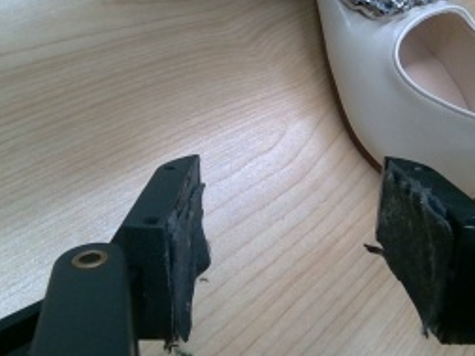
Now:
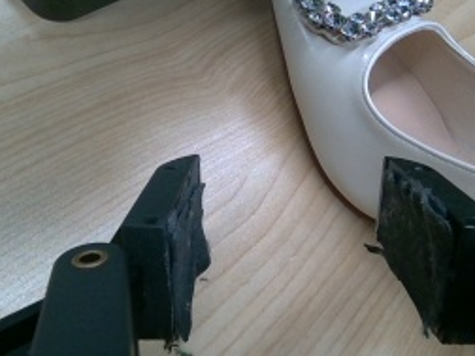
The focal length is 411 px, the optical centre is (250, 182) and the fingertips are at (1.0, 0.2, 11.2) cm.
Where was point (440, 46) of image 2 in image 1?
[463, 29]
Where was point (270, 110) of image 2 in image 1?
[307, 79]
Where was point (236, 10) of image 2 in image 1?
out of view
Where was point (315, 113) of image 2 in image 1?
[349, 79]
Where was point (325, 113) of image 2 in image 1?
[357, 79]
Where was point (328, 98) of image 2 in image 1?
[362, 65]
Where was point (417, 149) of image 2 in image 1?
[441, 106]
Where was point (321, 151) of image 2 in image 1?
[352, 114]
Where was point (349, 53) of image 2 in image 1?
[383, 26]
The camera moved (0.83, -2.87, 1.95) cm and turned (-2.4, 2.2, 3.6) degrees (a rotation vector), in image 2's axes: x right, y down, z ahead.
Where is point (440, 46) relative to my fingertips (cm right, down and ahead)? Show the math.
Match in image 1: (463, 29)
Lens distortion: small
Without the rotation = (463, 29) rotated by (2.4, -2.2, -3.6) degrees = (436, -1)
Parallax in y = -1 - 46 = -47 px
Pixels from centre = -1 - 182 = -183 px
Depth = (focal length · move down - pixels from centre · move ahead) / parallax = (411 · (-2.87) - (-183) · 1.95) / (-47) = (-1179.57 - (-356.85)) / (-47) = -822.72 / (-47) = 17.5 cm
Right of the camera = (x - centre x) · depth / focal length = (440 - 250) · 17.5 / 411 = 8.1 cm
Down from the camera = (y - centre y) · depth / focal length = (46 - 182) · 17.5 / 411 = -5.8 cm
Offset = (right, down, depth) - fingertips = (8.1, -5.8, 17.5) - (1.0, 0.2, 11.2) = (7.1, -6.0, 6.3) cm
Would closing now pinch that exact spot? no
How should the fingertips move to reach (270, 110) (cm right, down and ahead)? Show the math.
Match in image 1: (307, 79)
Lens distortion: small
Without the rotation = (307, 79) rotated by (2.4, -2.2, -3.6) degrees = (284, 58)
Parallax in y = 58 - 110 = -52 px
Pixels from centre = 58 - 182 = -124 px
Depth = (focal length · move down - pixels from centre · move ahead) / parallax = (411 · (-2.87) - (-124) · 1.95) / (-52) = (-1179.57 - (-241.8)) / (-52) = -937.77 / (-52) = 18.0 cm
Right of the camera = (x - centre x) · depth / focal length = (270 - 250) · 18.0 / 411 = 0.9 cm
Down from the camera = (y - centre y) · depth / focal length = (110 - 182) · 18.0 / 411 = -3.2 cm
Offset = (right, down, depth) - fingertips = (0.9, -3.2, 18.0) - (1.0, 0.2, 11.2) = (-0.1, -3.4, 6.8) cm
Would closing now pinch that exact spot? no
